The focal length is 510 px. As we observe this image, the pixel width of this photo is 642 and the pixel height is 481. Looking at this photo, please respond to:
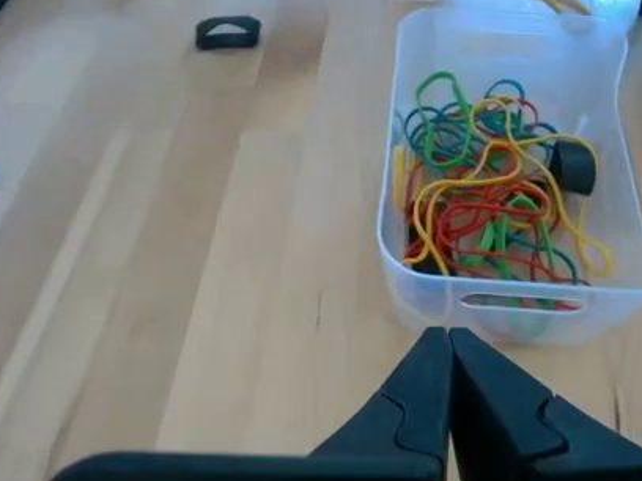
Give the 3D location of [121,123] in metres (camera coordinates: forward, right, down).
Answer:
(0.399, -0.145, -0.086)

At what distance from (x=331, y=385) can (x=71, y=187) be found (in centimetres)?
22.7

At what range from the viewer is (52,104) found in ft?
1.368

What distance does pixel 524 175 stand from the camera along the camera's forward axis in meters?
0.311

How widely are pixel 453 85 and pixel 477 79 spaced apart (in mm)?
24

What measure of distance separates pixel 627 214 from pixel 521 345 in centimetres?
12.3

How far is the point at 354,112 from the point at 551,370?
0.757ft

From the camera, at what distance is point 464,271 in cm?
28.3

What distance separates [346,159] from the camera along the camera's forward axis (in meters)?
0.361

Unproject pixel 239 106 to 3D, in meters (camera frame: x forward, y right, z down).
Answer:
(0.400, -0.059, -0.101)

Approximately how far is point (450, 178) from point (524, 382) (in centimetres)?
27.2

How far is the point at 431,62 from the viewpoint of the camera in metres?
0.341

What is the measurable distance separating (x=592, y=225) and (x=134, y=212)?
0.973 ft

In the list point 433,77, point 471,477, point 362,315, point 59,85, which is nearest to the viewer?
point 471,477

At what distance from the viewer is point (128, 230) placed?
342 millimetres

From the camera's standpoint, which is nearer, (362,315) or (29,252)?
(362,315)

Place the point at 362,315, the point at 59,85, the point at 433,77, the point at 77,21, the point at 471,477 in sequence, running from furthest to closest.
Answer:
the point at 77,21, the point at 59,85, the point at 433,77, the point at 362,315, the point at 471,477

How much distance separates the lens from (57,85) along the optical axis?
429 mm

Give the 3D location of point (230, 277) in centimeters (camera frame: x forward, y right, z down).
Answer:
(31.5, -5.3, 2.3)

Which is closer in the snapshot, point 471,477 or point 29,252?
point 471,477

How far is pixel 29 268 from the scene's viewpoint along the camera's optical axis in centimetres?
33.2

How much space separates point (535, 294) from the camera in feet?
0.696

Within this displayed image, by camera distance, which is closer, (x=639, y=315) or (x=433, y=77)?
(x=639, y=315)
